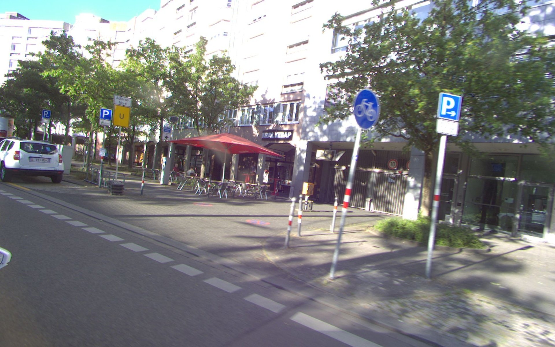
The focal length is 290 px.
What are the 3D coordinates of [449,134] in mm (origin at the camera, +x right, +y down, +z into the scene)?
(3028, -803, 5049)

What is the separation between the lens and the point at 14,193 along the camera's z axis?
28.9 feet

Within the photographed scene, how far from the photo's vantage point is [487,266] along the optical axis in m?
6.53

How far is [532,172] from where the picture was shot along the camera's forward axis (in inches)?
700

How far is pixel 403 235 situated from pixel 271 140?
13236 millimetres

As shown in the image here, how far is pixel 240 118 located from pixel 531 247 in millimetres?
19313

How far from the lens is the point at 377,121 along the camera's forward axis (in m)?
4.48

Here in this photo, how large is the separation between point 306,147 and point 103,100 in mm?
11081

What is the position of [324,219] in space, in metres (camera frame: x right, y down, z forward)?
(1.80, 1.45, 11.23)

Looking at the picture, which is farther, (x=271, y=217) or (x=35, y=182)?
(x=35, y=182)

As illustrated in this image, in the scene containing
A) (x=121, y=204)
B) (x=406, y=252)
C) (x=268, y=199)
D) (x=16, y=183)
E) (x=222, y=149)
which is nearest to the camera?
(x=406, y=252)

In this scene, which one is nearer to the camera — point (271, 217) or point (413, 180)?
point (271, 217)

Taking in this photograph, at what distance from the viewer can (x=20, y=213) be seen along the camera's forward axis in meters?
6.23

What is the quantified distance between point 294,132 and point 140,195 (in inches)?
422

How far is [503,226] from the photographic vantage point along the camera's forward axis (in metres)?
16.0

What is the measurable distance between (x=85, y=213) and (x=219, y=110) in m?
12.2

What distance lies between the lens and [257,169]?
835 inches

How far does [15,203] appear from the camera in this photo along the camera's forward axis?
7.32 metres

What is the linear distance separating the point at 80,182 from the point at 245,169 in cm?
1445

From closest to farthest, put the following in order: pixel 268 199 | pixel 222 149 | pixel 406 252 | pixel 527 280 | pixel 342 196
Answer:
pixel 527 280, pixel 406 252, pixel 268 199, pixel 222 149, pixel 342 196

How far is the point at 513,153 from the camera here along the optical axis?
510 inches

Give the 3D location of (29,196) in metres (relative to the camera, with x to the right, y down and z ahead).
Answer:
(-7.53, 0.43, 8.62)

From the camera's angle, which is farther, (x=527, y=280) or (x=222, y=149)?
(x=222, y=149)
